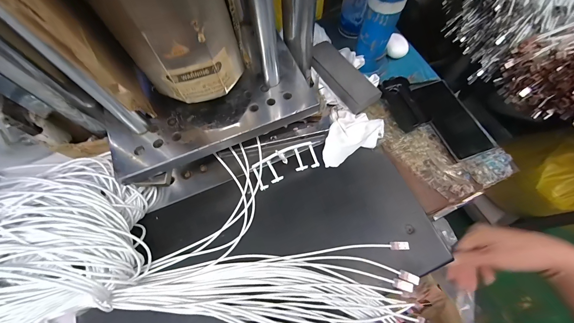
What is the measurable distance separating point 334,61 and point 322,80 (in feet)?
0.128

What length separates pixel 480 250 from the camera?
37.9 cm

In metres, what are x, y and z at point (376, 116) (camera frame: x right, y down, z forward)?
(0.170, -0.085, 0.474)

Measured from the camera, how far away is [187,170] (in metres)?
0.445

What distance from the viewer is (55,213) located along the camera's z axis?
33.6 centimetres

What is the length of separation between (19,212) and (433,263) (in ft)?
1.930

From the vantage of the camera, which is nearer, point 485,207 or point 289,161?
point 289,161

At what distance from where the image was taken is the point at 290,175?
0.436 metres

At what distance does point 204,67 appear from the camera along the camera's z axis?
0.272 meters

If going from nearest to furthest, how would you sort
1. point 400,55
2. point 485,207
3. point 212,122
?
point 212,122, point 400,55, point 485,207

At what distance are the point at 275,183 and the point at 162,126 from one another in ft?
0.637

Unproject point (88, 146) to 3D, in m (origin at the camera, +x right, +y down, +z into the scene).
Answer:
(-0.305, -0.023, 0.386)

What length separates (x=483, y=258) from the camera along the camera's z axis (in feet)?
1.241

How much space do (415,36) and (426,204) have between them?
5.050 ft

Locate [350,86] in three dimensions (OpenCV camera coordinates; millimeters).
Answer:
(112, -134, 443)

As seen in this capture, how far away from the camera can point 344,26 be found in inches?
21.30

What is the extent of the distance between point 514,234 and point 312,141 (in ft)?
1.092

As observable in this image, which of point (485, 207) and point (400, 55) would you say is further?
point (485, 207)

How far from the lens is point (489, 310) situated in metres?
1.088

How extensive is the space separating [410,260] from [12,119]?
57.2 cm

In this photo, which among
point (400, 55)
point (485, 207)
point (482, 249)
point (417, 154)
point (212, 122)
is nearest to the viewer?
point (212, 122)

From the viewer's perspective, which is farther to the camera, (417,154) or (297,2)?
(417,154)

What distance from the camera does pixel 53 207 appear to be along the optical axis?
1.114 feet
